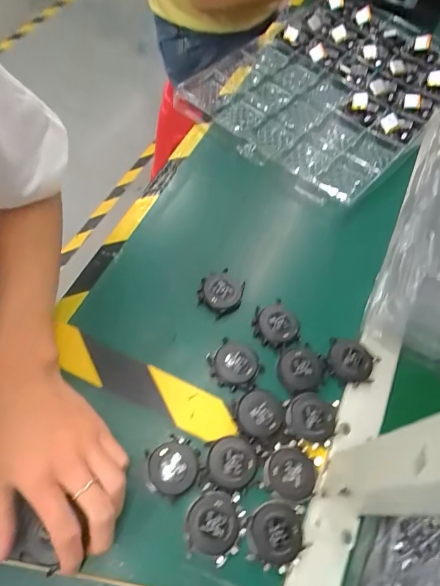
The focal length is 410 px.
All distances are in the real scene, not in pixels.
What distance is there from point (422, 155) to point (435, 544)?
45.7 centimetres

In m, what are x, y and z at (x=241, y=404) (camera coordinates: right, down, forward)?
(0.020, 0.103, 0.376)

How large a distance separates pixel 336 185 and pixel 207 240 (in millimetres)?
249

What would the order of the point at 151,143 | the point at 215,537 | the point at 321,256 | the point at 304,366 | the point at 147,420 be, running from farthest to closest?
the point at 151,143 > the point at 321,256 > the point at 304,366 > the point at 147,420 > the point at 215,537

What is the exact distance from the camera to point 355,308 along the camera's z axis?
2.063ft

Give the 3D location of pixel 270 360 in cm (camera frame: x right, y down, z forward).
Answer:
(5.1, 6.9, 41.4)

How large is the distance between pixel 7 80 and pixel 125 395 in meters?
0.287

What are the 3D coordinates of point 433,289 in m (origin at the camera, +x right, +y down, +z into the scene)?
(0.194, -0.003, 0.369)

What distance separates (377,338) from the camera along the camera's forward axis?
421 mm

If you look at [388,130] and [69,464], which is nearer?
[69,464]

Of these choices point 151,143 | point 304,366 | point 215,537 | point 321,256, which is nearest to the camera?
point 215,537

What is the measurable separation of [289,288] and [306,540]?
0.393m

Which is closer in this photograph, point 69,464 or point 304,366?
point 69,464

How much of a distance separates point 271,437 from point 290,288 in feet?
1.095

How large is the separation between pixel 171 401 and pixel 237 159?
0.357 metres

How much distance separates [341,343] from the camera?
0.412m

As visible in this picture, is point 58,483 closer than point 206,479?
Yes

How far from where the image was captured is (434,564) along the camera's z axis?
30.2 cm

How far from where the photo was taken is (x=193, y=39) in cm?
97.5

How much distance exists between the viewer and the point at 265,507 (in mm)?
339

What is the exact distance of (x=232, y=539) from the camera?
326 millimetres

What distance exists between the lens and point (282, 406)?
15.08 inches

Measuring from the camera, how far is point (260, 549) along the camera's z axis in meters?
0.324
